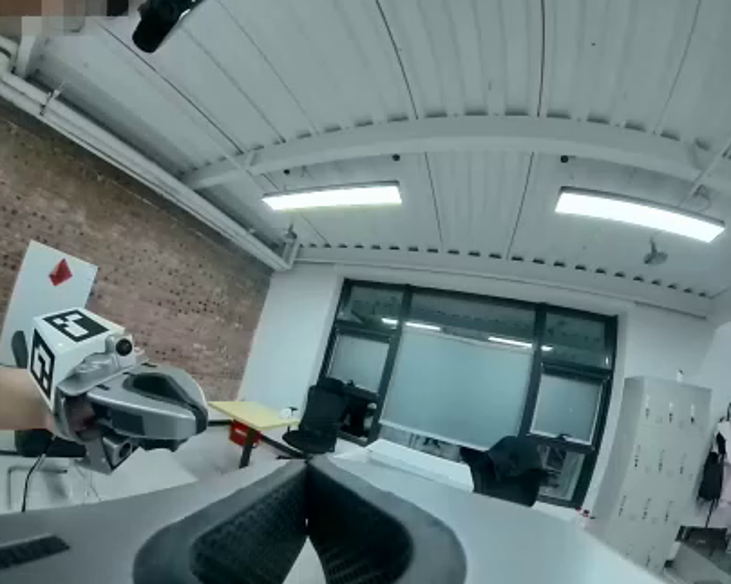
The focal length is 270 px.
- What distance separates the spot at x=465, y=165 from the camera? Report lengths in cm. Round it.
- The depth is 202 cm.
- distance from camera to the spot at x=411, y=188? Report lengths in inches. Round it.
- Looks like 96 in.
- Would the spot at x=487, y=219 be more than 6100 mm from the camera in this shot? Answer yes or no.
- No
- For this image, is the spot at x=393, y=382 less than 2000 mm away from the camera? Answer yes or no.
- No
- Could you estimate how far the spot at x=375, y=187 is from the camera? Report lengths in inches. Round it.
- 75 in, roughly.
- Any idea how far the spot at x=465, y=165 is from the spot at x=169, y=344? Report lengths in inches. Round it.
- Looks like 135 in.
